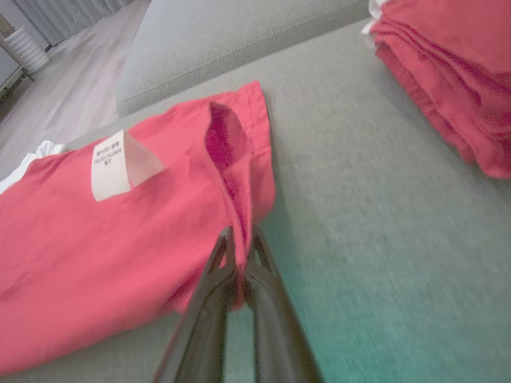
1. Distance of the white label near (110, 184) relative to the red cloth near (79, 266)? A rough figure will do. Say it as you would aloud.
Seven centimetres.
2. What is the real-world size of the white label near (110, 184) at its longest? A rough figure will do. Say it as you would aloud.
Three centimetres.
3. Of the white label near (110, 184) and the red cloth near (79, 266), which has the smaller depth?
The white label.
